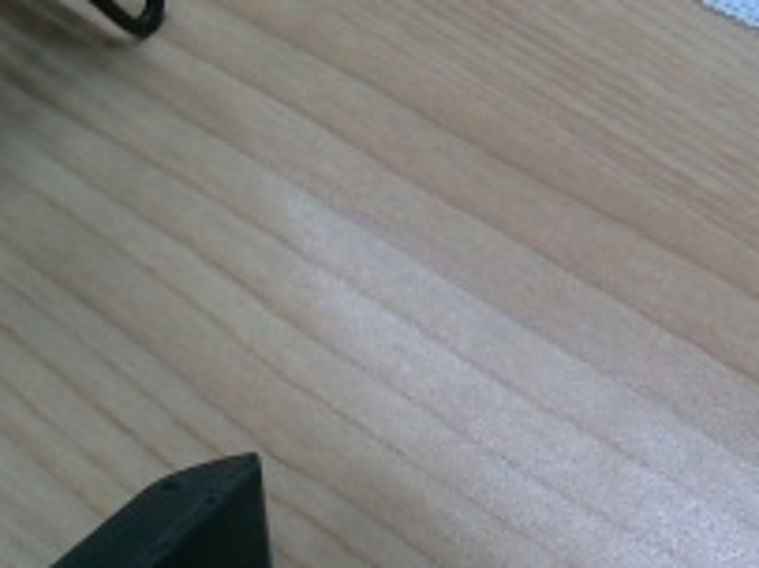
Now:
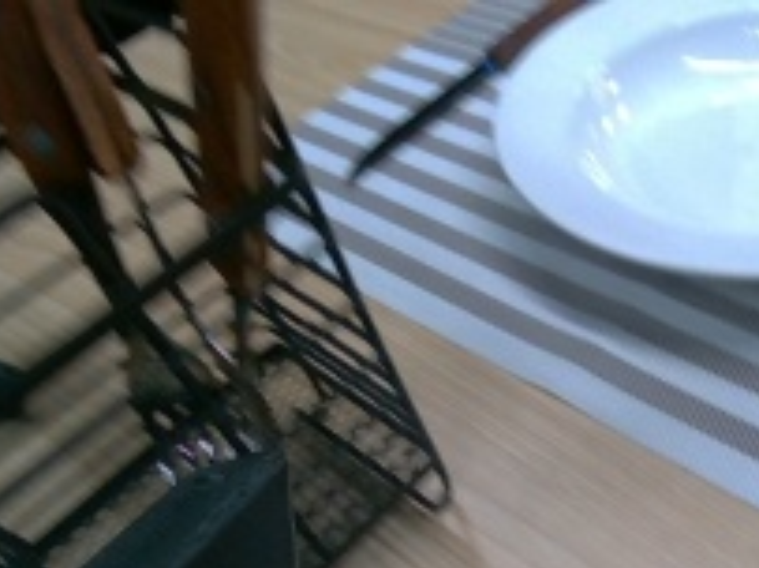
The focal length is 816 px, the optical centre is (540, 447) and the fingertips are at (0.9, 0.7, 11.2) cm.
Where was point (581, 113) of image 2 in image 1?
out of view
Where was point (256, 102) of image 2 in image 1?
out of view
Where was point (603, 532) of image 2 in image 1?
[454, 63]
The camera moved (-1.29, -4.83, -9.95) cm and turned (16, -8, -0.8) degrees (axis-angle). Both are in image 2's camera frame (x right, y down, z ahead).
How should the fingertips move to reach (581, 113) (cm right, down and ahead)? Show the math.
Same point in image 1: out of view, so can't triangulate
Estimated depth ≈ 33.3 cm
Right of the camera = (x - centre x) × depth / focal length = (581 - 540) × 33.3 / 816 = 1.7 cm
Down from the camera = (y - centre y) × depth / focal length = (113 - 447) × 33.3 / 816 = -13.6 cm
From the fingertips = (right, down, depth) - fingertips = (1.7, -13.6, 33.3) - (0.9, 0.7, 11.2) = (0.8, -14.3, 22.1) cm
If I closed now, would that point be between the fingertips? no
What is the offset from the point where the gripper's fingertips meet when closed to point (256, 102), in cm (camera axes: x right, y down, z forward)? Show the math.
Same point in image 1: out of view, so can't triangulate
Estimated depth ≈ 13.8 cm
Right of the camera = (x - centre x) × depth / focal length = (256 - 540) × 13.8 / 816 = -4.8 cm
Down from the camera = (y - centre y) × depth / focal length = (102 - 447) × 13.8 / 816 = -5.8 cm
From the fingertips = (right, down, depth) - fingertips = (-4.8, -5.8, 13.8) - (0.9, 0.7, 11.2) = (-5.7, -6.5, 2.6) cm
If I closed now, would that point be between the fingertips? no
